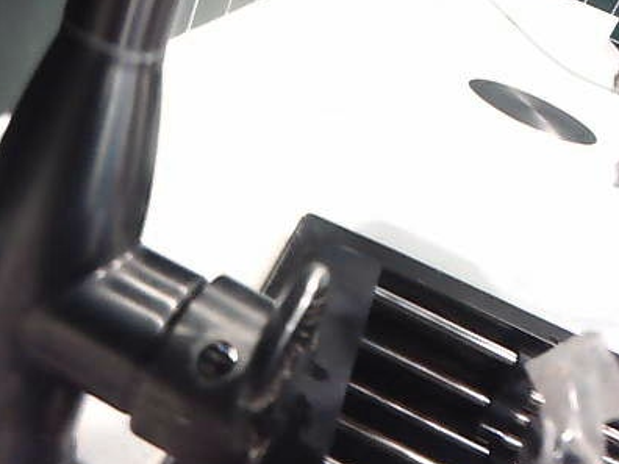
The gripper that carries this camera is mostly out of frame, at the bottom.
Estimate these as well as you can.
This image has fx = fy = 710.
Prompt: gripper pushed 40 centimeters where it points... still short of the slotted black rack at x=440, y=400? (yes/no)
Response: No

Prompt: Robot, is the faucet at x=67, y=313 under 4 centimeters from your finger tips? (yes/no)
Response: No

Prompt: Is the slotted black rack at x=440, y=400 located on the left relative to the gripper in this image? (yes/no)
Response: No

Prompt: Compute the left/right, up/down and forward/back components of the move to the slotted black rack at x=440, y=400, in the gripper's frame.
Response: 8.1 centimeters right, then 23.5 centimeters down, then 22.2 centimeters forward

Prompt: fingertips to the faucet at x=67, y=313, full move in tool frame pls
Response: 4.8 centimeters left, then 3.4 centimeters down, then 6.4 centimeters forward

